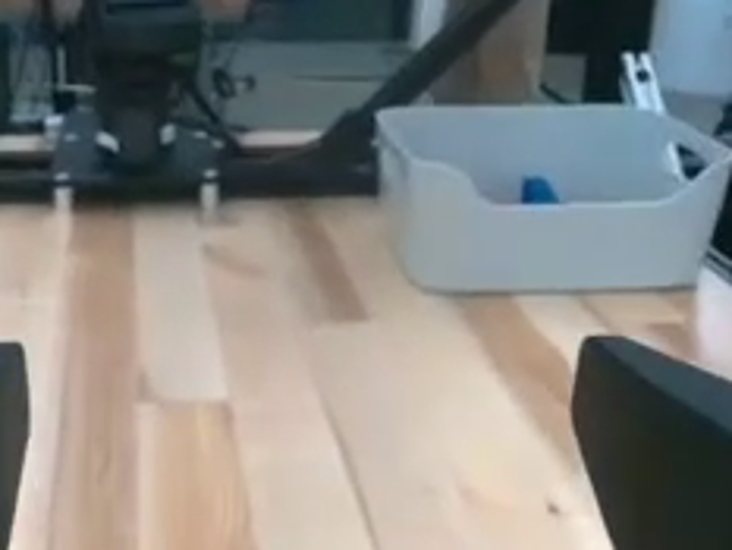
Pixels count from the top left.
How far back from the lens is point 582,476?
Close to 46.5 centimeters.
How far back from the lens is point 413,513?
Close to 42.9 centimeters.
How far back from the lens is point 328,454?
Close to 46.4 centimeters.
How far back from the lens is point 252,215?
Close to 75.8 centimeters.
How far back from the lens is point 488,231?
Close to 62.0 centimeters.
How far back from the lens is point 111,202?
Close to 76.5 centimeters.
